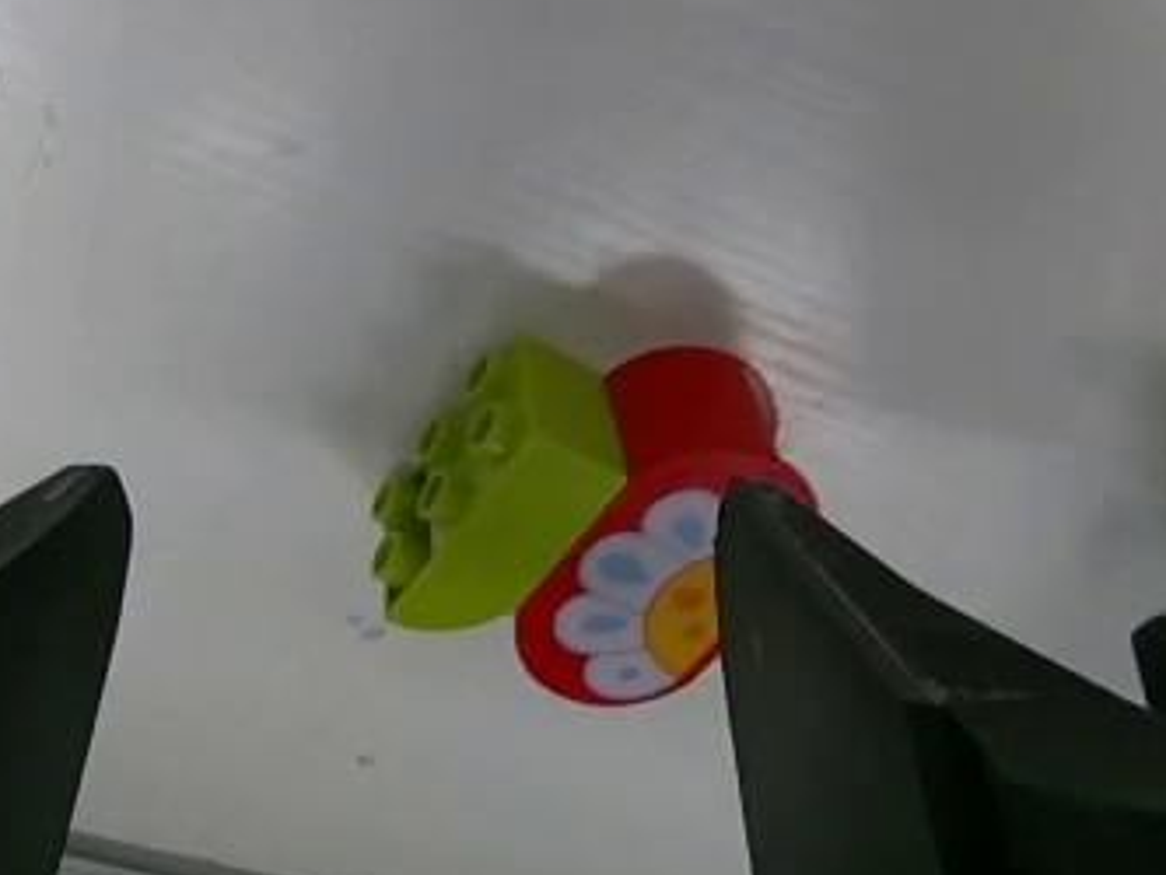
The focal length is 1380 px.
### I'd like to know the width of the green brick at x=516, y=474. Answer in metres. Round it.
Somewhere near 0.03 m.

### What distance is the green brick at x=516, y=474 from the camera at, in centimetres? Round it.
The camera is 23 cm from the green brick at x=516, y=474.

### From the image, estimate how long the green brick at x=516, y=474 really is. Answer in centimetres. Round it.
close to 6 cm

